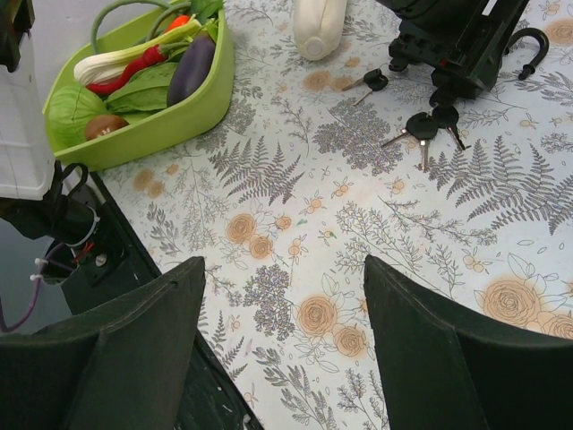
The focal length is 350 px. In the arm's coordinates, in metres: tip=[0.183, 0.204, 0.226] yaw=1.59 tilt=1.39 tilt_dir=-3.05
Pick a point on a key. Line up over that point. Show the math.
Key: at (446, 116)
Where the gripper would land: (372, 344)
Gap right in the image ≈ 0.110 m
Gap up in the image ≈ 0.232 m
Image right, in the arm's axes = (cos(yaw), sin(yaw)) = (cos(1.59), sin(1.59)) = (-0.019, 1.000)
Image up, in the arm's axes = (-sin(yaw), cos(yaw)) = (-1.000, -0.019)
Move = gap right × image right + gap up × image up = 0.110 × (-0.019, 1.000) + 0.232 × (-1.000, -0.019) = (-0.234, 0.106) m
Target = tip + move = (0.183, 0.204) + (-0.234, 0.106) = (-0.051, 0.310) m
Distance to move = √((-0.234)² + 0.106²) = 0.257 m
Lined up already (within 0.02 m)? 0.257 ≥ 0.02, so no
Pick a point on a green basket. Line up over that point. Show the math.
Green basket: at (149, 134)
Where the gripper would land: (372, 344)
Gap right in the image ≈ -0.273 m
Gap up in the image ≈ 0.293 m
Image right, in the arm's axes = (cos(yaw), sin(yaw)) = (cos(1.59), sin(1.59)) = (-0.019, 1.000)
Image up, in the arm's axes = (-sin(yaw), cos(yaw)) = (-1.000, -0.019)
Move = gap right × image right + gap up × image up = -0.273 × (-0.019, 1.000) + 0.293 × (-1.000, -0.019) = (-0.288, -0.279) m
Target = tip + move = (0.183, 0.204) + (-0.288, -0.279) = (-0.105, -0.075) m
Distance to move = √((-0.288)² + (-0.279)²) = 0.401 m
Lined up already (within 0.02 m)? 0.401 ≥ 0.02, so no
